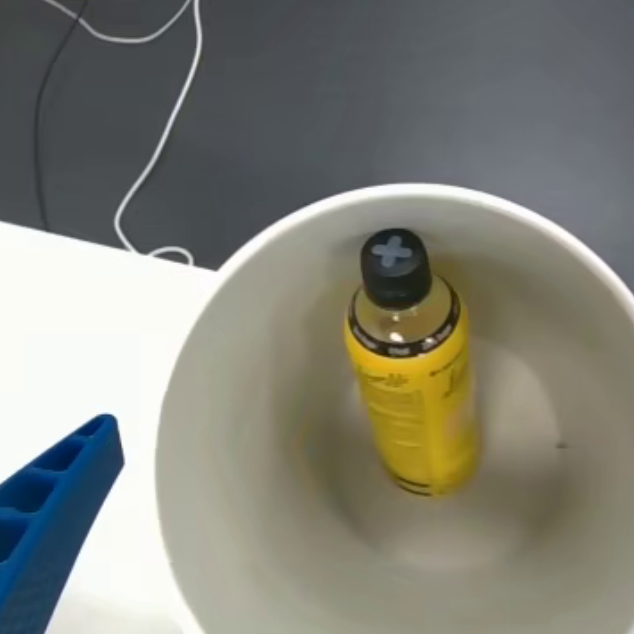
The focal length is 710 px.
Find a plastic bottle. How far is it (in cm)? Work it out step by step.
Pixel: (413, 384)
Edges: (352, 369), (468, 357)
Apparent size = sqrt((468 - 352)**2 + (369 - 357)**2) = 117 px
Real size ~ 5.7 cm
Distance = focal length * real size / apparent size = 710 * 5.7 / 117 = 34.6 cm
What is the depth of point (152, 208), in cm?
135.5
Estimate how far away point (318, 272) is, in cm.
34.0
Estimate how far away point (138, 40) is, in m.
1.489
